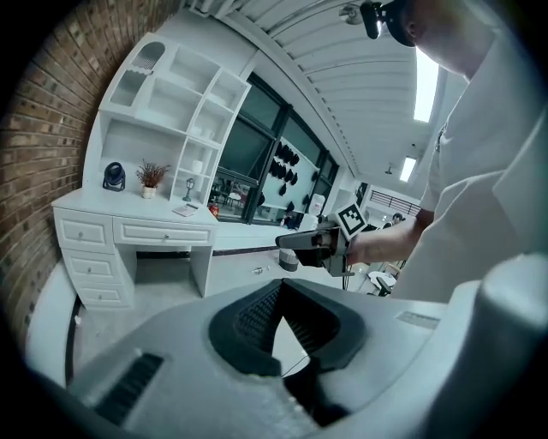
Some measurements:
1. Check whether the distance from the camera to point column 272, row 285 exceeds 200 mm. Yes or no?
no
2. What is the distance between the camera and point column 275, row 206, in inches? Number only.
101.8
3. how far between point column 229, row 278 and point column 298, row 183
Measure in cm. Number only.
231.0
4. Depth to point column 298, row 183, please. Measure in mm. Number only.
2816
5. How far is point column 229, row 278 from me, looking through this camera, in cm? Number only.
136.8
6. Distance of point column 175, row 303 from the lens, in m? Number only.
0.803
